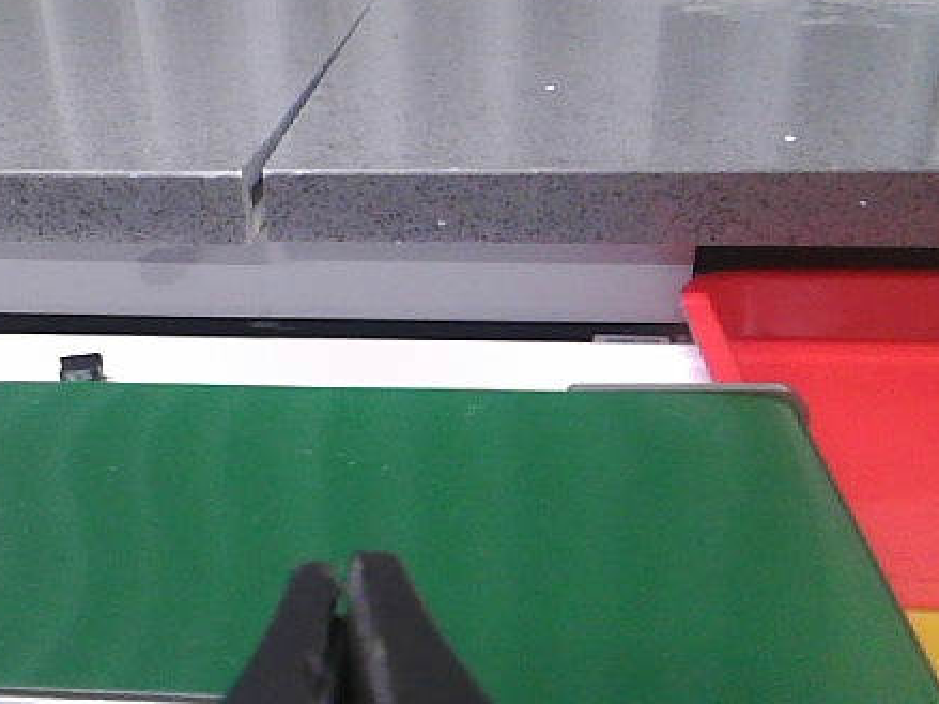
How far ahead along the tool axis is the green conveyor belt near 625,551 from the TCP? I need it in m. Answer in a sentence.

The gripper's remaining advance to be level with the green conveyor belt near 625,551 is 0.158 metres.

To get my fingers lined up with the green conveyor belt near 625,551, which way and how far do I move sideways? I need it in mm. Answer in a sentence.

Lining my fingers up with the green conveyor belt near 625,551 takes a sideways move of 75 millimetres to the right.

